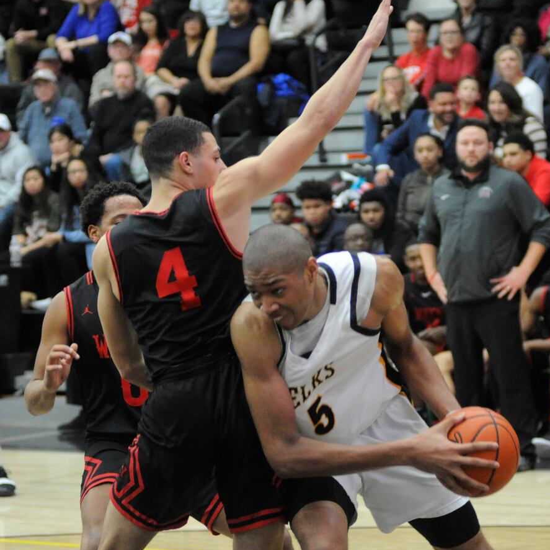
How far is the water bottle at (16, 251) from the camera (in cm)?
1171.1
